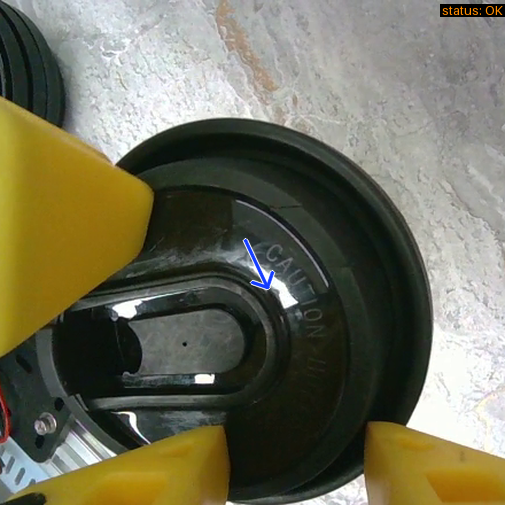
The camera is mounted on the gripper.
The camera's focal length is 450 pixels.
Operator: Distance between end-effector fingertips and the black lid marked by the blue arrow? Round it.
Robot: ~3 cm
